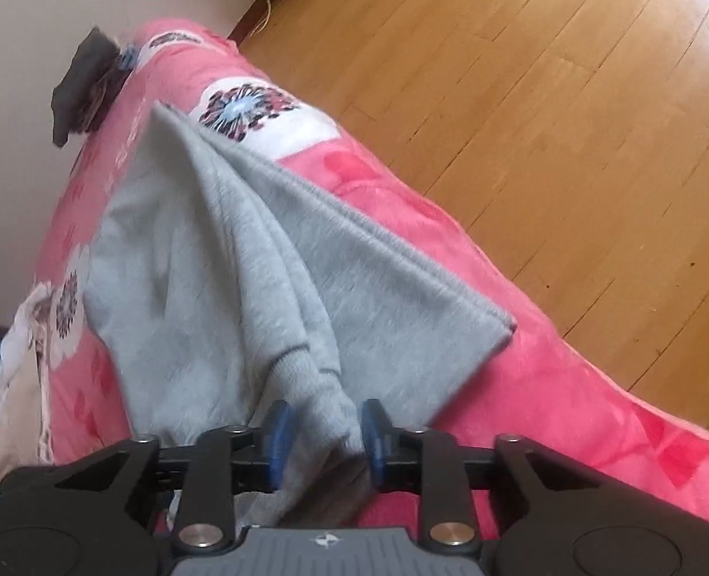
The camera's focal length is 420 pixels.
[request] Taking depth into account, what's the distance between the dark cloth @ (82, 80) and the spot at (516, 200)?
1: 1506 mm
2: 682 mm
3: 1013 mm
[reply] 3
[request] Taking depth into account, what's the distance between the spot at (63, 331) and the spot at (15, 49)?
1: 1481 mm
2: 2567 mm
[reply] 1
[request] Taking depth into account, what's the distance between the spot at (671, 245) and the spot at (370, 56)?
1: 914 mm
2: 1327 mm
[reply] 1
